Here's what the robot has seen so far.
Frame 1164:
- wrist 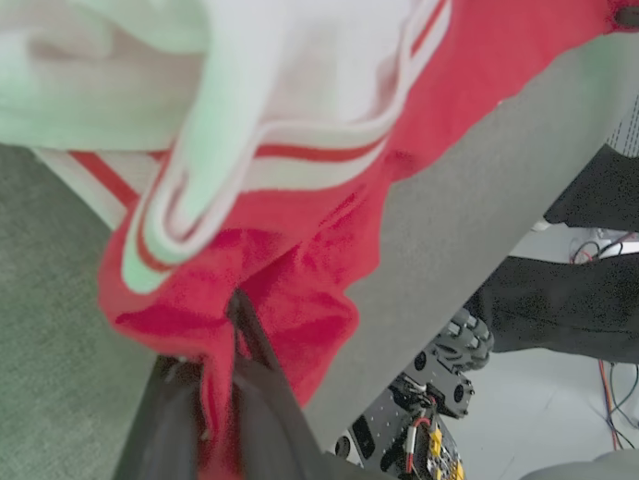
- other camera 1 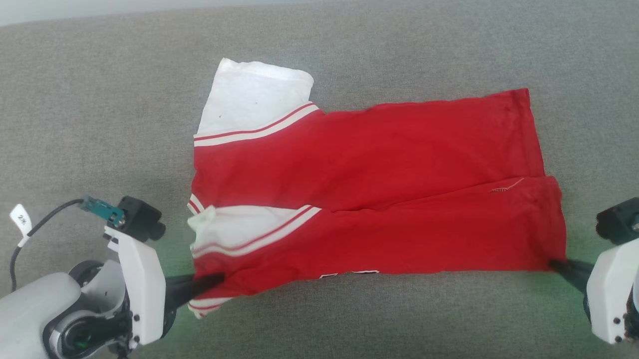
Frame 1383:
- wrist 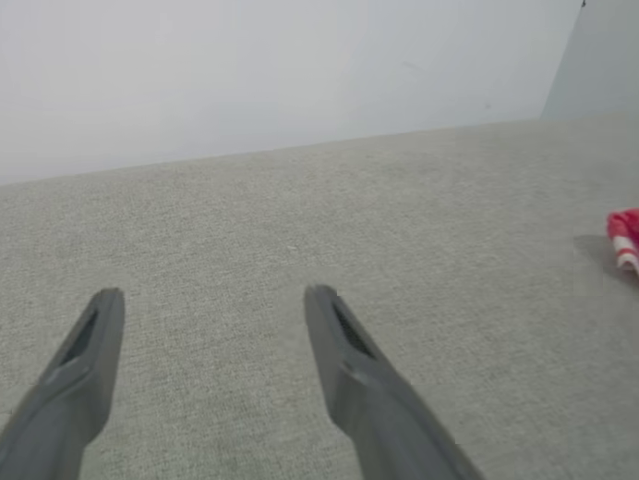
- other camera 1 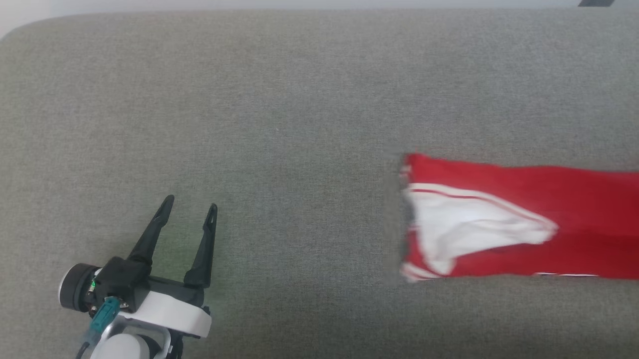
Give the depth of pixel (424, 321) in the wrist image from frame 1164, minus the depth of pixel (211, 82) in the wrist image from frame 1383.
-26.8 centimeters
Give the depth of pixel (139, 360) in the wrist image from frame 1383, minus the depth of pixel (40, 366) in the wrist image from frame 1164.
8.4 centimeters
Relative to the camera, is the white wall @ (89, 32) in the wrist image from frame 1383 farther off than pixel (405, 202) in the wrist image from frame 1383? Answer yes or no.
yes
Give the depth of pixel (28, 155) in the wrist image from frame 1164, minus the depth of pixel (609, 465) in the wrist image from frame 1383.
-8.6 centimeters
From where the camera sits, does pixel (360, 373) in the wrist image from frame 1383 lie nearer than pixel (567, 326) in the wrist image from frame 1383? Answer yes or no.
yes
